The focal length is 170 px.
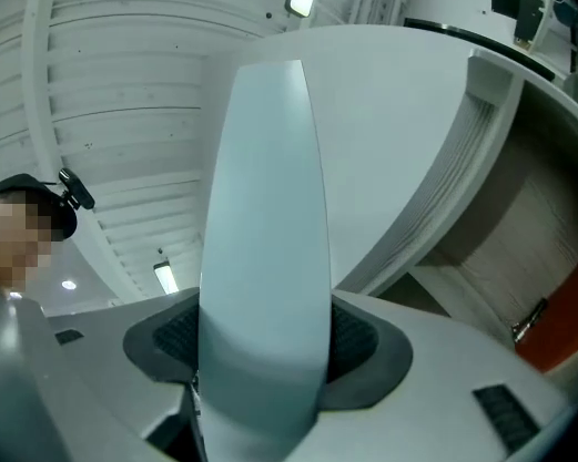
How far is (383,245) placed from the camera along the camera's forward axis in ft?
1.09

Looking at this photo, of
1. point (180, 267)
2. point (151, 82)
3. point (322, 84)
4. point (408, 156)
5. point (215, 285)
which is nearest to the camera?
point (215, 285)

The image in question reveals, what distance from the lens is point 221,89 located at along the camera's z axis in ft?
2.32

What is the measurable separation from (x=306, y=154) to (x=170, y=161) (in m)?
1.64

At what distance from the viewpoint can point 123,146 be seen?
2.818ft

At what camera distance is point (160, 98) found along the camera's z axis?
80.4cm

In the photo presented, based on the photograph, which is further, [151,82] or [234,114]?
[151,82]

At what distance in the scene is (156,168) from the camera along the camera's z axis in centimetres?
111.3

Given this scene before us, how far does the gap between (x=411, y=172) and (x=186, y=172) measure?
1544 mm

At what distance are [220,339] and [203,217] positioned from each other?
1715mm

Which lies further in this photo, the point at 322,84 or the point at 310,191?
the point at 322,84

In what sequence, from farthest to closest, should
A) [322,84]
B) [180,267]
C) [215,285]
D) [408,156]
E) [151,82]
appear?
[180,267] > [151,82] > [322,84] > [408,156] > [215,285]

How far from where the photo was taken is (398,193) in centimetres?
28.6

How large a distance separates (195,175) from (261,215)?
154.8 centimetres

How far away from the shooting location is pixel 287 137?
0.11 metres

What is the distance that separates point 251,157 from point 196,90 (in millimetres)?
1520

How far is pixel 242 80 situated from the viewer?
0.373 feet

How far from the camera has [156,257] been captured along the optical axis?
1.82 m

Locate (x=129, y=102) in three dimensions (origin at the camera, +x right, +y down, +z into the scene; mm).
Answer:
(-1149, -915, 672)

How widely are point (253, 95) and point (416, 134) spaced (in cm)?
28.3

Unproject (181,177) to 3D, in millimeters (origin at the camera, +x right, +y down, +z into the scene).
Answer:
(-952, -459, 1252)

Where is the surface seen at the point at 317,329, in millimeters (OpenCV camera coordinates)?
(17, 56, 91)

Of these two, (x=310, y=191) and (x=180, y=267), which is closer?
(x=310, y=191)
